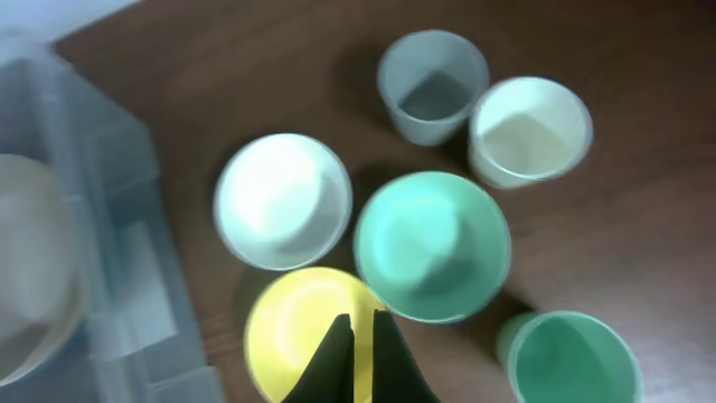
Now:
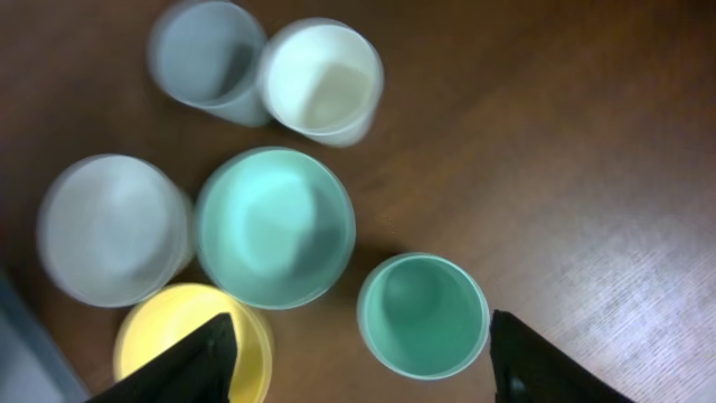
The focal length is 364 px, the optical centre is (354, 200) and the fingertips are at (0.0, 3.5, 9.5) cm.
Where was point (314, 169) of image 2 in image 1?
[478, 203]
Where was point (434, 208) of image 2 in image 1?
[572, 272]
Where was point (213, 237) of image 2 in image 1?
[365, 234]
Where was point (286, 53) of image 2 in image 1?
[502, 94]
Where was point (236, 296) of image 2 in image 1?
[376, 294]
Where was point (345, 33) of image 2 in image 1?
[563, 94]
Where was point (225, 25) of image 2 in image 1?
[442, 54]
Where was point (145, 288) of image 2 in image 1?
[288, 259]
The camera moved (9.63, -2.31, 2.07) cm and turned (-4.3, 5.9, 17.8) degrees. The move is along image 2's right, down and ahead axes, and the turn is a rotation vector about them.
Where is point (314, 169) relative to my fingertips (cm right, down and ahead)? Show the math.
In image 1: (478, 203)
Lens distortion: small
Corrected for the turn = (478, 203) rotated by (4.3, -5.9, -17.8) degrees = (430, 145)
Disparity in x = 430 − 314 = 116 px
Pixels from centre = 430 − 354 = 76 px
Depth = (focal length × move right − pixels from centre × move ahead) / disparity = (364 × 9.63 − 76 × 2.07) / 116 = (3505.32 − 157.32) / 116 = 3348 / 116 = 28.9 cm
Right of the camera = (x − centre x) × depth / focal length = (314 − 354) × 28.9 / 364 = -3.2 cm
Down from the camera = (y − centre y) × depth / focal length = (169 − 200) × 28.9 / 364 = -2.5 cm
From the fingertips = (right, down, depth) − fingertips = (-3.2, -2.5, 28.9) − (0.0, 3.5, 9.5) = (-3.2, -6.0, 19.4) cm
Between the fingers? no
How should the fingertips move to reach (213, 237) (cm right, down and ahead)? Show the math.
In image 1: (365, 234)
Lens distortion: small
Corrected for the turn = (365, 234) rotated by (4.3, -5.9, -17.8) degrees = (334, 208)
Disparity in x = 334 − 213 = 121 px
Pixels from centre = 334 − 354 = -20 px
Depth = (focal length × move right − pixels from centre × move ahead) / disparity = (364 × 9.63 − (-20) × 2.07) / 121 = (3505.32 − (-41.4)) / 121 = 3546.72 / 121 = 29.3 cm
Right of the camera ≈ -11.5 cm
Down from the camera ≈ 3.1 cm
From the fingertips = (right, down, depth) − fingertips = (-11.5, 3.1, 29.3) − (0.0, 3.5, 9.5) = (-11.5, -0.4, 19.8) cm
Between the fingers? no
